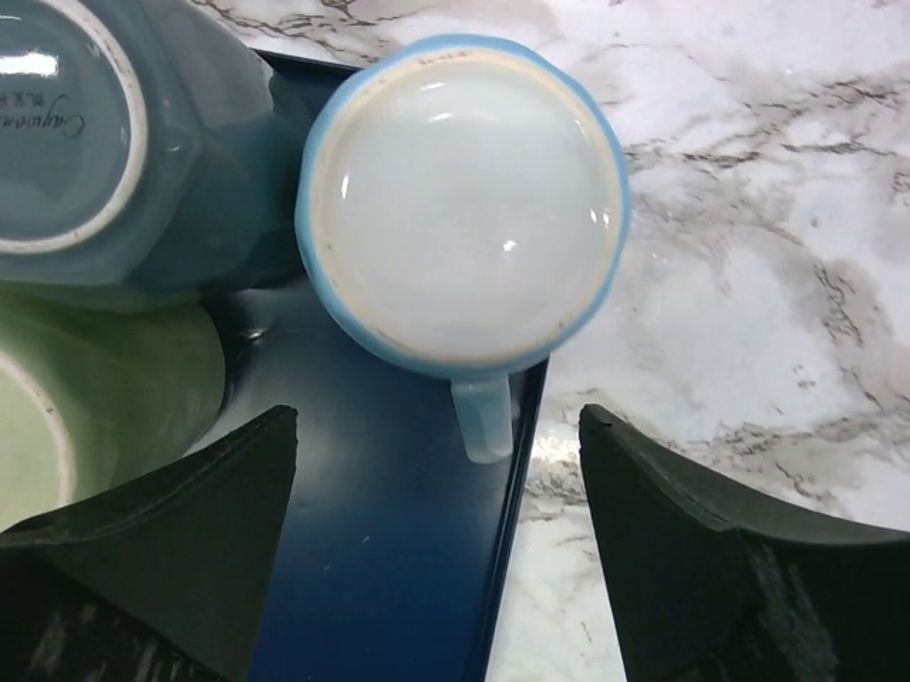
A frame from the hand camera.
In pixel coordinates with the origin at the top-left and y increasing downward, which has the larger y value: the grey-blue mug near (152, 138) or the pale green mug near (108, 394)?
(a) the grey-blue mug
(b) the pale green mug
b
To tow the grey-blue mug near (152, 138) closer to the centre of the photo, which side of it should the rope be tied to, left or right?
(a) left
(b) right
b
